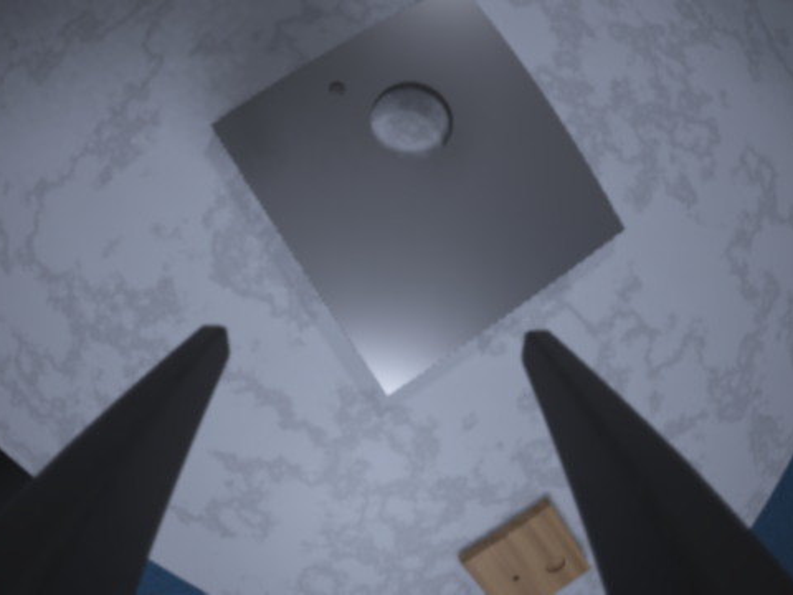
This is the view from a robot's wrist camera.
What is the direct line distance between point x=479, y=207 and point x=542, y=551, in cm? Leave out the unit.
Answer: 21.2
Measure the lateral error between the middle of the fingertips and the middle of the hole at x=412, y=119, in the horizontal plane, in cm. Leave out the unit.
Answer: 10.1
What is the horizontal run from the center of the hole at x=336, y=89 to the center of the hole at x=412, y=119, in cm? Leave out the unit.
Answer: 4.3
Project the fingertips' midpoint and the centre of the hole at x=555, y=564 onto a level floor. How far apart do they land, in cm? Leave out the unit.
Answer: 20.6
